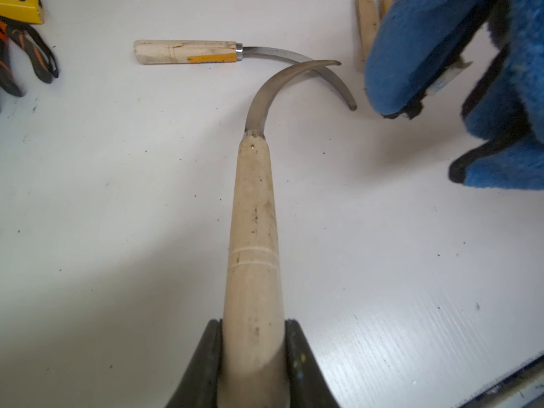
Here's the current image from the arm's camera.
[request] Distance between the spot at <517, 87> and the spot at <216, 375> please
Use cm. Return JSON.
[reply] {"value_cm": 16.3}
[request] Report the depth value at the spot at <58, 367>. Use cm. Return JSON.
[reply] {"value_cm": 17.9}
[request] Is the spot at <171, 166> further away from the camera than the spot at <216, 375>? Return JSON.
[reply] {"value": true}
